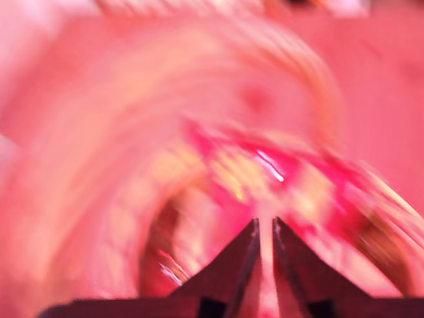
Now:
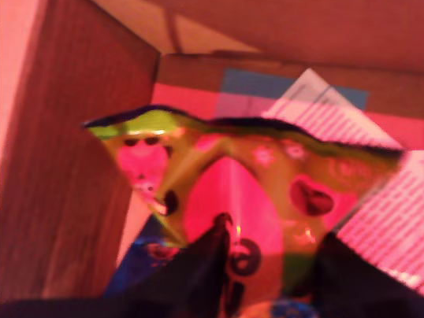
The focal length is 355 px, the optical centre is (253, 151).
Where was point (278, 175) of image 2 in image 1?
out of view
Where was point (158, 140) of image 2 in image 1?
out of view
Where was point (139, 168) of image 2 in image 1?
out of view
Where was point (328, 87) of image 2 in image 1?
out of view
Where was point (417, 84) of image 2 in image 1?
out of view
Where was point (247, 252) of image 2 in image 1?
out of view
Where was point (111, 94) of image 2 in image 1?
out of view
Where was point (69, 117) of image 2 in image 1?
out of view
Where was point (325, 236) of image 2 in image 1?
on the gripper
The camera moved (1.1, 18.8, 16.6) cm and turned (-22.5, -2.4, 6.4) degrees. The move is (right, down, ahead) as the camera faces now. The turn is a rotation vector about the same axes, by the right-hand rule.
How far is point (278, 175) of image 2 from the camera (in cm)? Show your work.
Match in image 1: out of view, so can't triangulate
Depth ≈ 10.4 cm
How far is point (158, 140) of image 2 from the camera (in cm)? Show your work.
Match in image 1: out of view, so can't triangulate
Depth ≈ 11.8 cm
